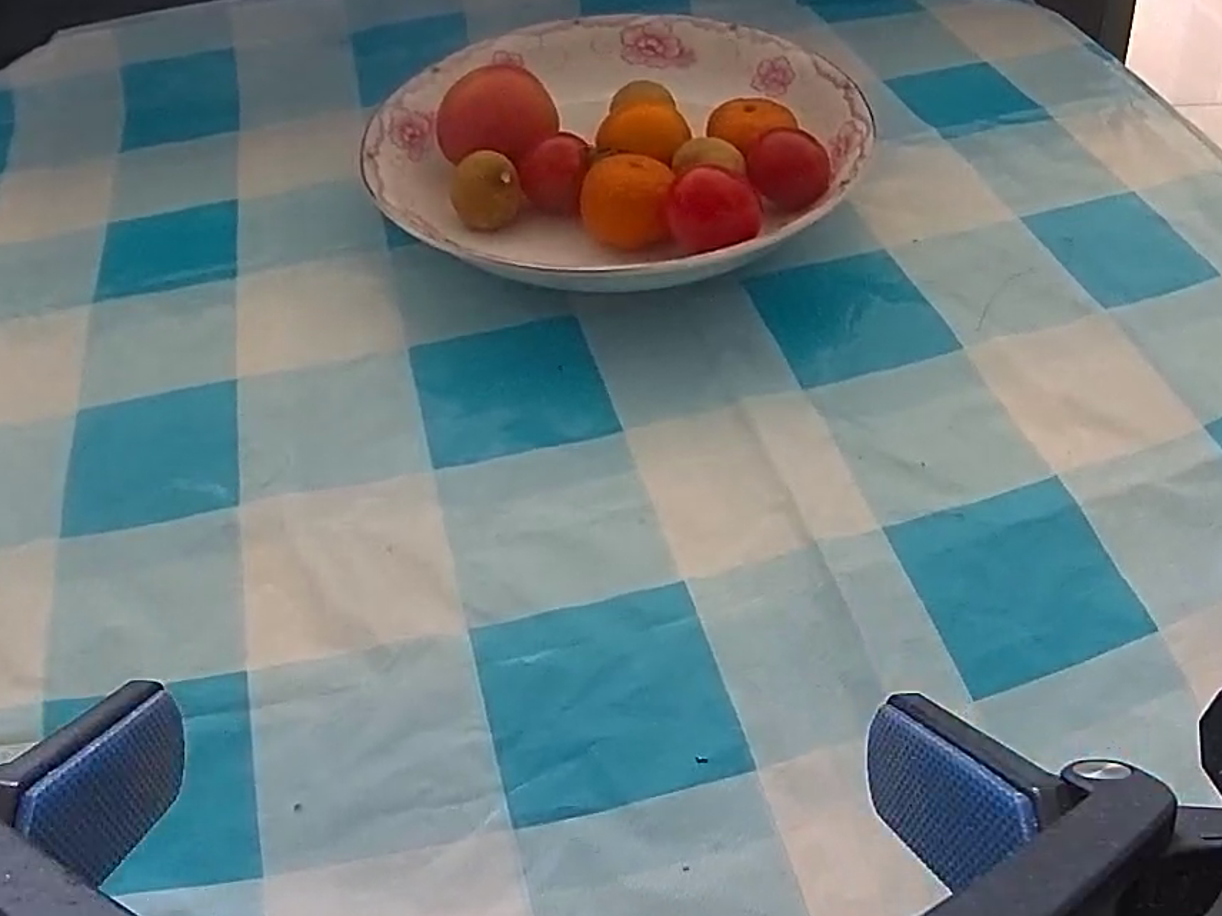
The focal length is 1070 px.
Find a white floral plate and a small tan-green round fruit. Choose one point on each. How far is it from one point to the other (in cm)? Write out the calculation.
White floral plate: at (706, 60), depth: about 41.6 cm
Small tan-green round fruit: at (483, 189), depth: about 35.6 cm
Difference across the image: about 11.4 cm
Depth difference = 41.6 - 35.6 = 6.0 cm
Straight-line distance = sqrt(difference across the image^2 + depth difference^2) = sqrt(11.4^2 + 6.0^2) = 12.9 cm
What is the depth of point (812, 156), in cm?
33.9
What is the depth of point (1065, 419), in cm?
28.7
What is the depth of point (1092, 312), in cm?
31.6
